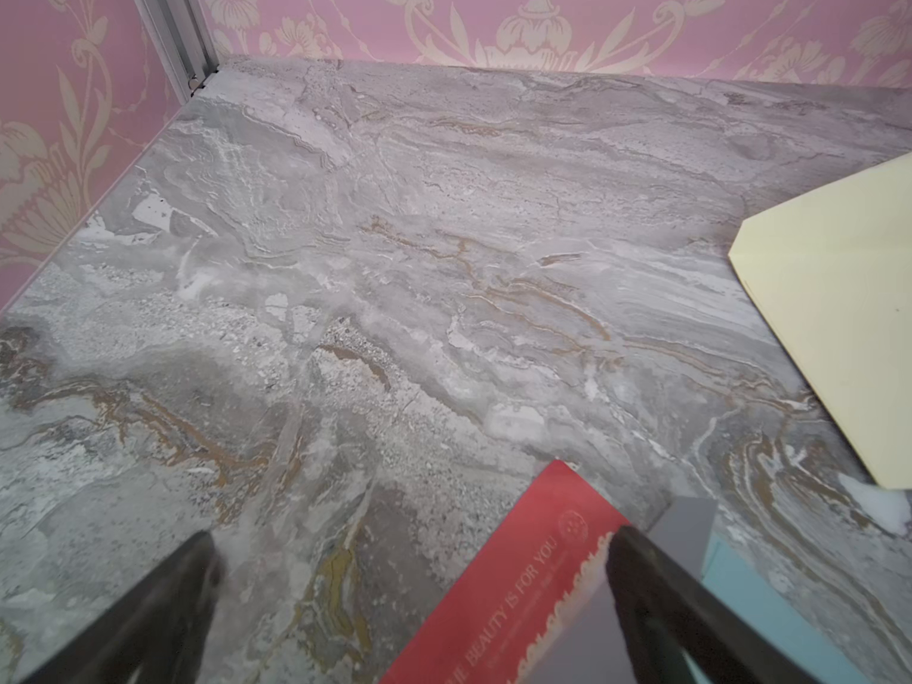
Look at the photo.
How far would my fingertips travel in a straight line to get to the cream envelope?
It measures 0.272 m.
